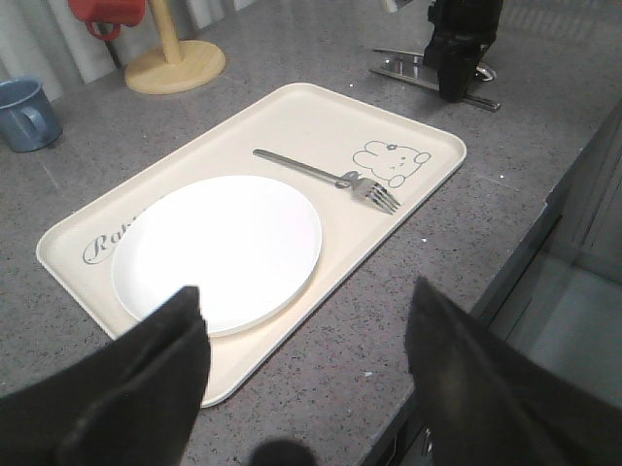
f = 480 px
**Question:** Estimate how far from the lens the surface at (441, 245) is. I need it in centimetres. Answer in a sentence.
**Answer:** The surface at (441, 245) appears at a camera distance of 41.8 centimeters.

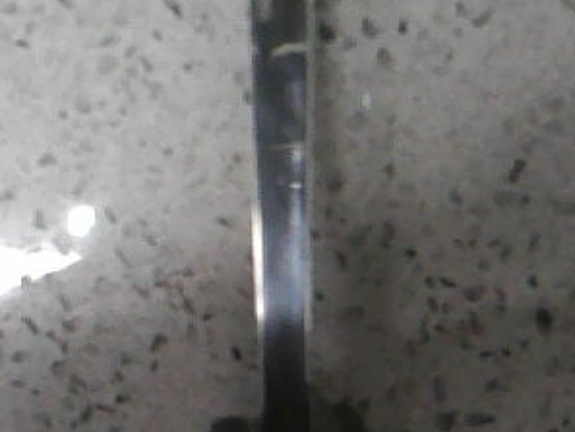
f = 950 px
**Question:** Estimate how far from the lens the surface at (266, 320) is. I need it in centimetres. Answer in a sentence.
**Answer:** The surface at (266, 320) appears at a camera distance of 12.3 centimeters.

